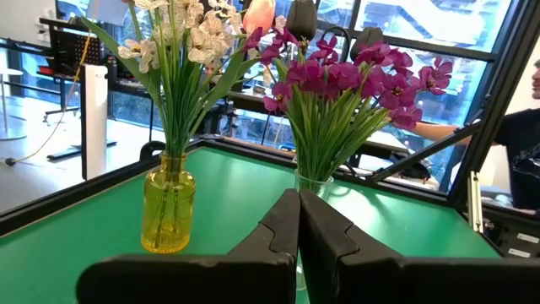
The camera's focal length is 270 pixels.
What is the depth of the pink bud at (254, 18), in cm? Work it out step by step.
Physical size ≈ 3.5 cm
Edges: (243, 18), (273, 18)
Apparent size = 273 - 243 = 30 px
Depth = focal length * physical size / apparent size = 270 * 3.5 / 30 = 31.5 cm
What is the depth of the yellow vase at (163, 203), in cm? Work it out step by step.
Physical size ≈ 6.0 cm
Edges: (144, 202), (192, 205)
Apparent size = sqrt((192 - 144)^2 + (205 - 202)^2) = 48 px
Depth = focal length * physical size / apparent size = 270 * 6.0 / 48 = 33.8 cm
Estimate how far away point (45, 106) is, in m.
3.64
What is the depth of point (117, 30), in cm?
330.7
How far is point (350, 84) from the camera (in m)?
0.25
